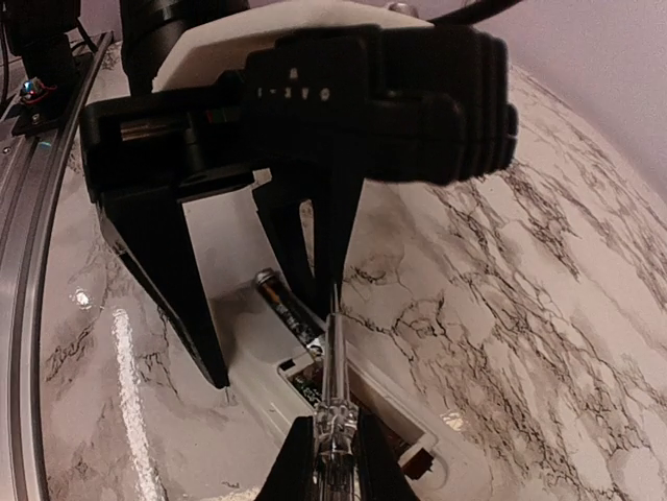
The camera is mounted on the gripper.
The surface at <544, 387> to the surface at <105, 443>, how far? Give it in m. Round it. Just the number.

0.25

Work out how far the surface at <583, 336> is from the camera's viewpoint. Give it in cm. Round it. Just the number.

21

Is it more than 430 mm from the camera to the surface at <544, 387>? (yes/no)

No.

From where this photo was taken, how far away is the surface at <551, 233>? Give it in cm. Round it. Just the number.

27

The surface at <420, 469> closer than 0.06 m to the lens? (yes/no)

No.

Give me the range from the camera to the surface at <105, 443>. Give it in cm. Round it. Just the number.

14

